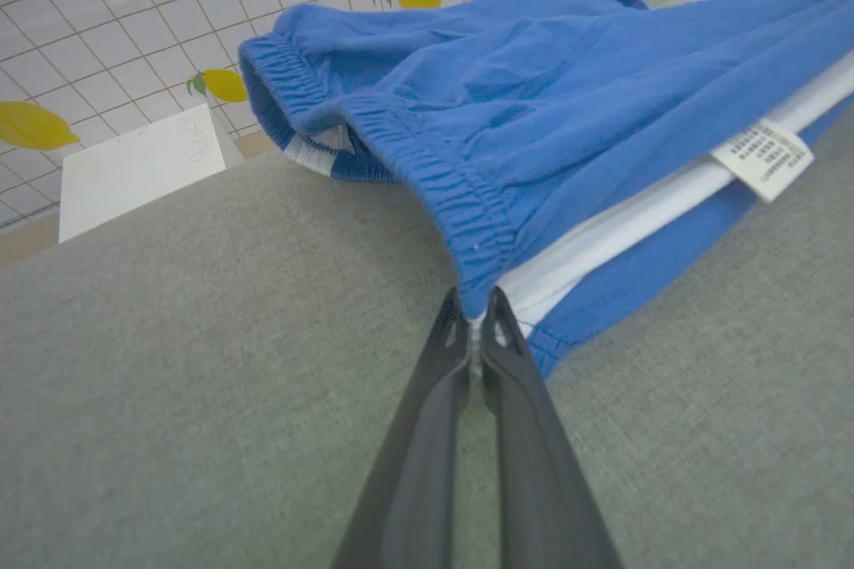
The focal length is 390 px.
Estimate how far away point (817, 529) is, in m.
0.098
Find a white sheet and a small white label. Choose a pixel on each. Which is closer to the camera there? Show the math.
White sheet: pixel (137, 170), depth ≈ 52.2 cm
Small white label: pixel (762, 158), depth ≈ 13.8 cm
Comparison: 13.8 < 52.2
Closer to the camera: small white label
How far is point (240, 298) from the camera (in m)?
0.147
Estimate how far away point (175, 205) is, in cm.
18.1
